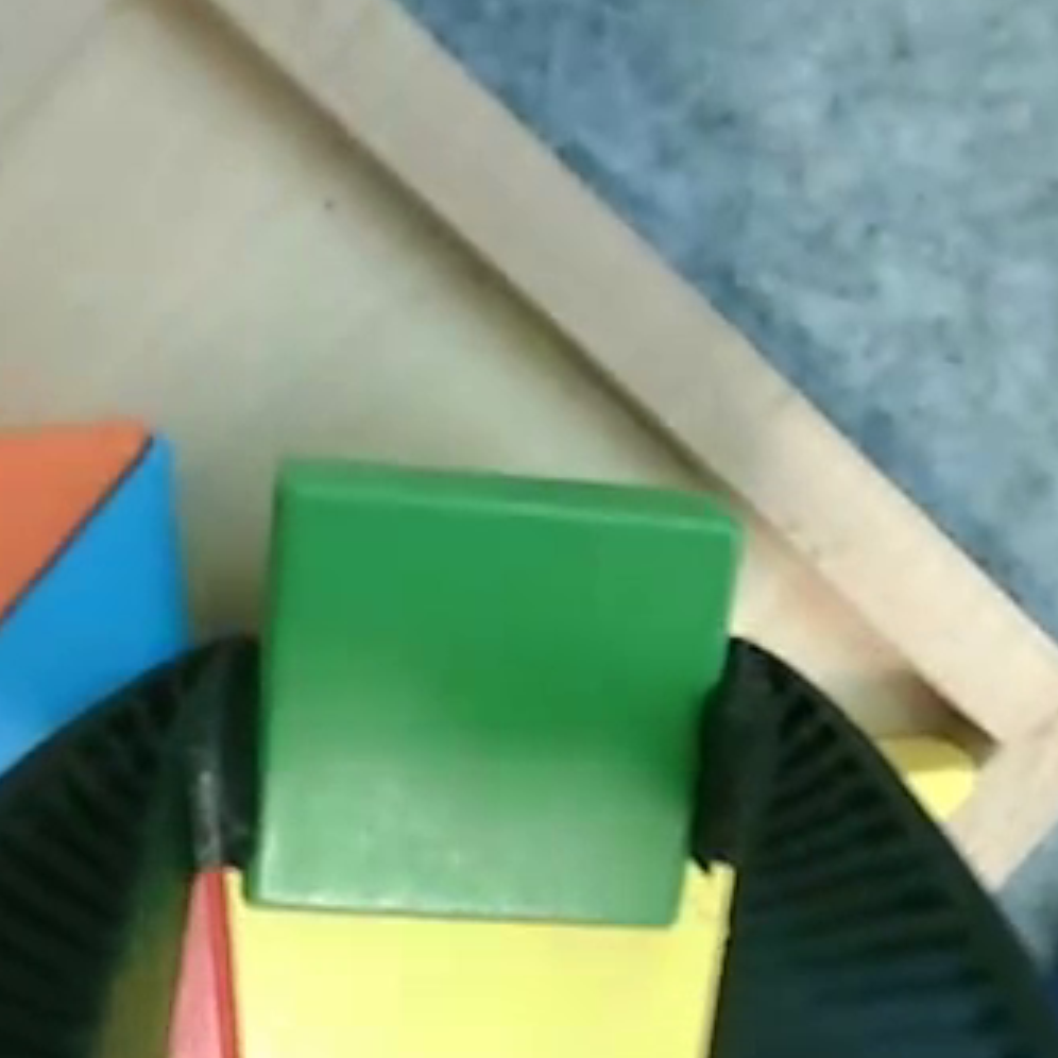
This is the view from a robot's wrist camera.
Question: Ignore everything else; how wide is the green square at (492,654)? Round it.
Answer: about 3 centimeters

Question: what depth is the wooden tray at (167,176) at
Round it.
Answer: about 12 centimeters

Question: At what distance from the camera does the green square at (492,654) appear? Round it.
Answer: about 11 centimeters

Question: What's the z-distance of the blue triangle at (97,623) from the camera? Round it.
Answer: about 12 centimeters

